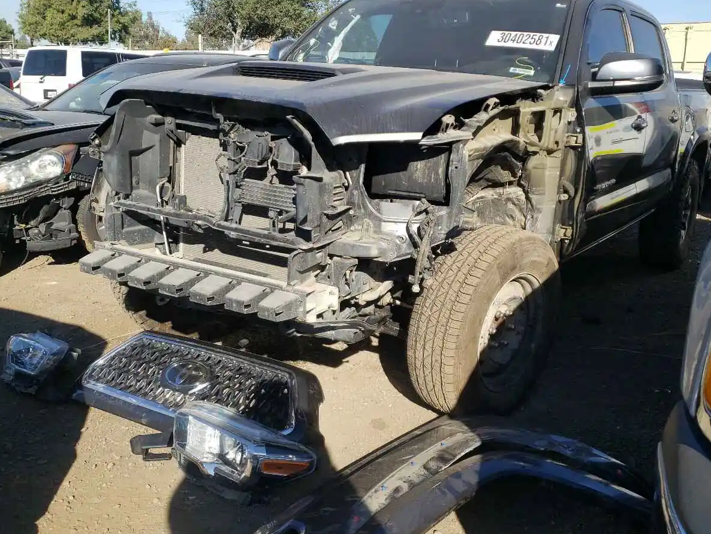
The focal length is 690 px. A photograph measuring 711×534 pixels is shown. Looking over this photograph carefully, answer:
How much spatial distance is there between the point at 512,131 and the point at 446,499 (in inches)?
72.4

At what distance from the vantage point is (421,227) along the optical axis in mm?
2806

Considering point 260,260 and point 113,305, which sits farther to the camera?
point 113,305

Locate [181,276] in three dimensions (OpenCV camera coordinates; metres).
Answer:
(-0.73, 0.04, 2.96)

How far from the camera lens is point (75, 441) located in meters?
3.03

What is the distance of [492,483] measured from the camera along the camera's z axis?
2441mm

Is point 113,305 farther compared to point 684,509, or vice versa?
point 113,305

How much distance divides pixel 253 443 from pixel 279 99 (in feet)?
4.17

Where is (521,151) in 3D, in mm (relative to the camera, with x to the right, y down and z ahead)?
(796, -552, 3271)

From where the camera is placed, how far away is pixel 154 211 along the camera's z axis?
3.11m

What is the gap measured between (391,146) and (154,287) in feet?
3.82

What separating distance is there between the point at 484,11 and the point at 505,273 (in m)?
1.74

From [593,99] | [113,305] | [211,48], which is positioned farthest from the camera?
[211,48]

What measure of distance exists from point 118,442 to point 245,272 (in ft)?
3.06

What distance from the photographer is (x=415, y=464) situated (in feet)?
7.58

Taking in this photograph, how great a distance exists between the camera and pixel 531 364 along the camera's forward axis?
323 cm

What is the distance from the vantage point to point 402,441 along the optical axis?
258 cm

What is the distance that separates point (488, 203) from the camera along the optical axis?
134 inches

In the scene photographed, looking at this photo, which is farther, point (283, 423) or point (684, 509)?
point (283, 423)

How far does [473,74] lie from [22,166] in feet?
10.4

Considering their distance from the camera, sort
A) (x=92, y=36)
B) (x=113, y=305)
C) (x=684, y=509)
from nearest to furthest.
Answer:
(x=684, y=509) → (x=113, y=305) → (x=92, y=36)

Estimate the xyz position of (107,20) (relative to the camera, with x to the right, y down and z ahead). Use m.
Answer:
(-13.73, -13.66, 38.95)

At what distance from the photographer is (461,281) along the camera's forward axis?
9.14ft
